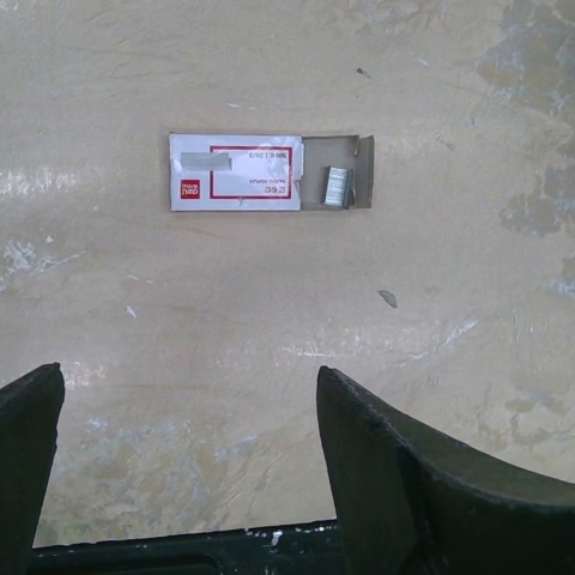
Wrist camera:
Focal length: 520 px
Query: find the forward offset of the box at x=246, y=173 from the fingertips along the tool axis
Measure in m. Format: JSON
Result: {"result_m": 0.142}
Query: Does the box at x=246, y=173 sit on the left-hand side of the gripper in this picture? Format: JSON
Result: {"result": false}
